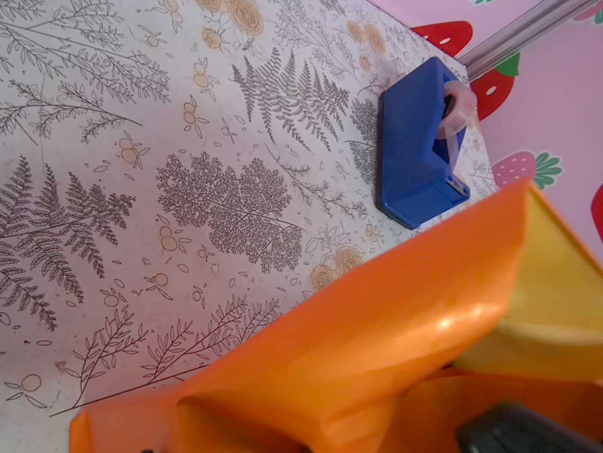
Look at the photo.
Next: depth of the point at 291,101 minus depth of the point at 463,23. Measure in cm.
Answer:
-32.3
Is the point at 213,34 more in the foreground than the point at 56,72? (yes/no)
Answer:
No
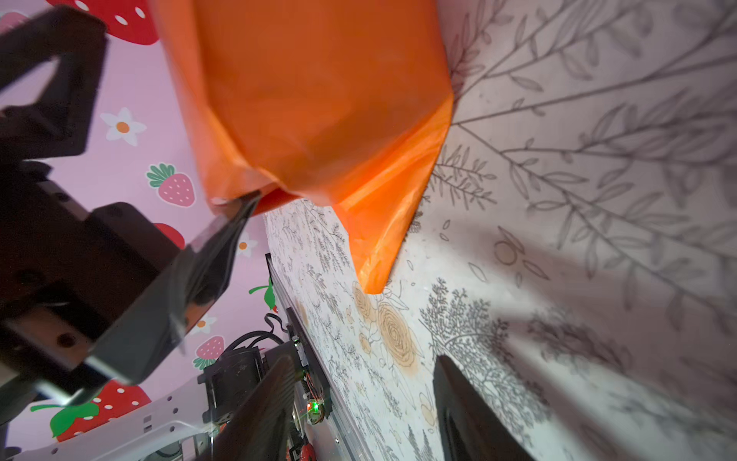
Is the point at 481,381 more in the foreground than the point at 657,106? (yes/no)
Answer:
No
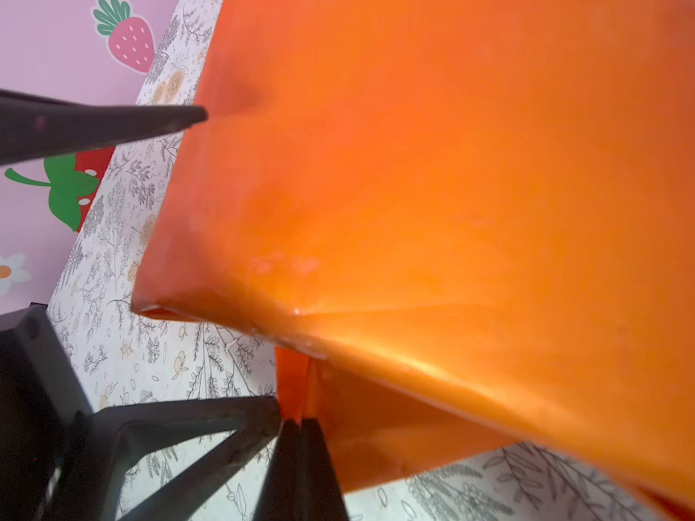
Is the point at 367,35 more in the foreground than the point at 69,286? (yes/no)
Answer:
Yes
